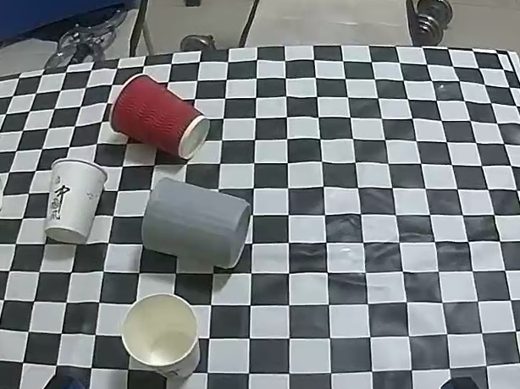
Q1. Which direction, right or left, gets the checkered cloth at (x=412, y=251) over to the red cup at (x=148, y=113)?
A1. left

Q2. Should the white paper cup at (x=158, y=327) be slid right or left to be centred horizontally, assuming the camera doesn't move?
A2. right

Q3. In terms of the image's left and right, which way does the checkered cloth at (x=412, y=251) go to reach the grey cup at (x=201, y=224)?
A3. left

